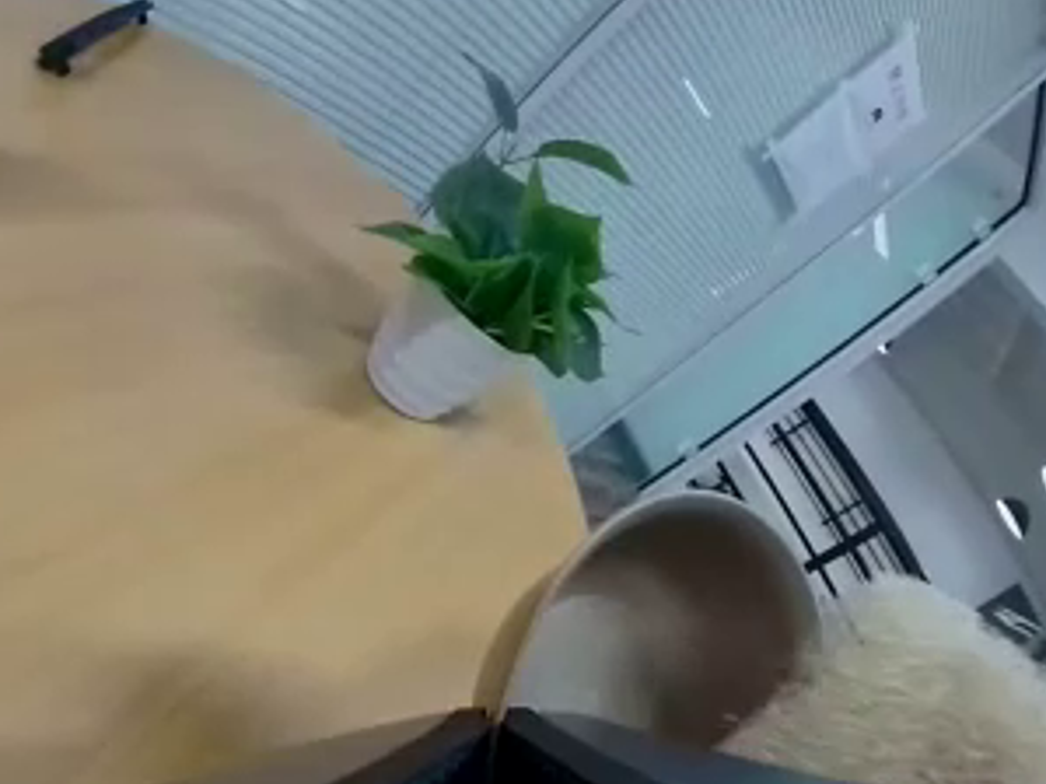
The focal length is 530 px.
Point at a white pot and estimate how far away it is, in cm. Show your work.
Position in the image: (435, 362)
Opposite edges: (381, 320), (475, 398)
Span in pixels = sqrt((475 - 381)^2 + (398 - 320)^2) = 122 px
Physical span ≈ 8.7 cm
Distance = focal length * physical span / span in pixels = 530 * 8.7 / 122 = 37.8 cm
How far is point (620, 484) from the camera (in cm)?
260.3
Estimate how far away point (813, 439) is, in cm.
246.0
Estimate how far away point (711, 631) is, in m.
0.148
